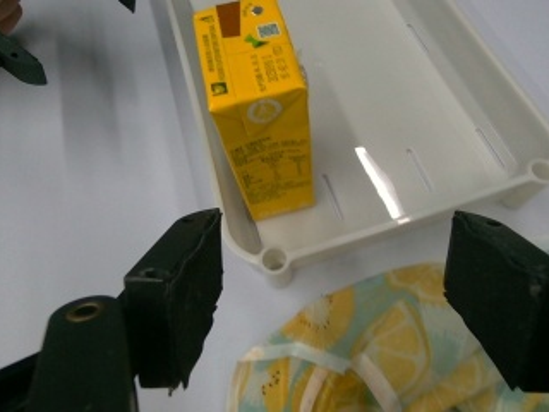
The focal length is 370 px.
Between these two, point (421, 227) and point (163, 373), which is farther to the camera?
point (421, 227)

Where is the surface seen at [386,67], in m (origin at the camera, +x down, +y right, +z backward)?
(-0.108, 0.089, -0.287)

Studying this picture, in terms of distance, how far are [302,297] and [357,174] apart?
90mm

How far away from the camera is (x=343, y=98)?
279mm

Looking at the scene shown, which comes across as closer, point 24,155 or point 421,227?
point 421,227

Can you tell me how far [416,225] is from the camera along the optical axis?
0.21 meters

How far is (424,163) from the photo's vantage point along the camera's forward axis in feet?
0.81

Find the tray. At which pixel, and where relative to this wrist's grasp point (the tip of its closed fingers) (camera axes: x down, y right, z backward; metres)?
(452, 103), offset (-0.084, 0.115, -0.155)

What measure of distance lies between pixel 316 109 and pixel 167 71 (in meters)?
0.13

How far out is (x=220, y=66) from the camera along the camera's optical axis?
159 mm

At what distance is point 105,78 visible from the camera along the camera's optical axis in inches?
12.25

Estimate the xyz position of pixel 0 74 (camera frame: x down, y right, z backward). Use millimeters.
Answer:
(-109, -226, -321)

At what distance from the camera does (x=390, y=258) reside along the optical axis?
22.3cm

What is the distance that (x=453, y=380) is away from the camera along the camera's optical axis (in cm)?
15.4

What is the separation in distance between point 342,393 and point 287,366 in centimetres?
4.9

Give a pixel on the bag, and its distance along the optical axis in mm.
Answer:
[364,352], 142 mm

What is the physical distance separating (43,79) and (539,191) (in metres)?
0.30

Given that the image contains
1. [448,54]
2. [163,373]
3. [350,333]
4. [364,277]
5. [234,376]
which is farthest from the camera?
[448,54]

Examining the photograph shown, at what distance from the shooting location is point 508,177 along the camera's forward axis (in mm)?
235
